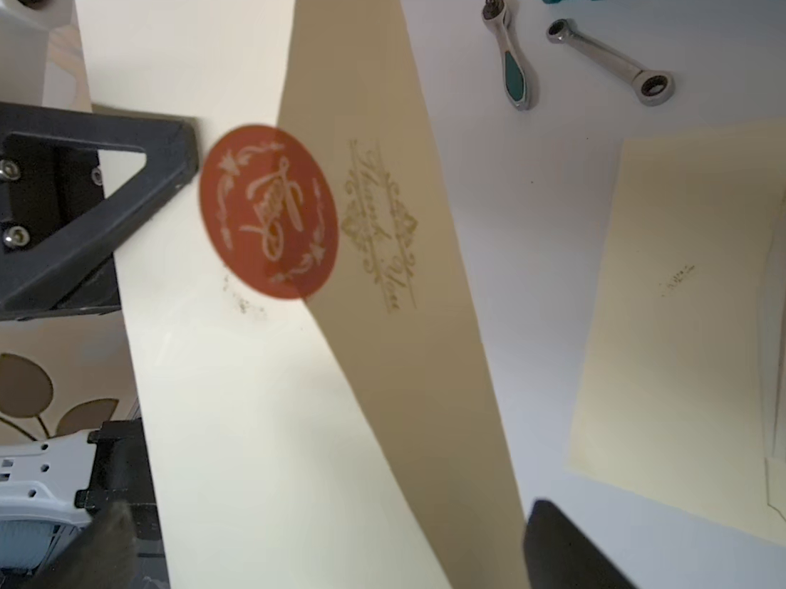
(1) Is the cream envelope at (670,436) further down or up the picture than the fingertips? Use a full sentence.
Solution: In the picture, the cream envelope at (670,436) appears further up.
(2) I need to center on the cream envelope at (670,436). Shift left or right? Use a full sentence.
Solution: Compared with the jaws, the cream envelope at (670,436) is off to the right.
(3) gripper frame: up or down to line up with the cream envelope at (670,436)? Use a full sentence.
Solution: To aim directly at the cream envelope at (670,436), the end effector must shift, in its own frame, down.
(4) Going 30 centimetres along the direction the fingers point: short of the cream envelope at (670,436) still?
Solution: No.
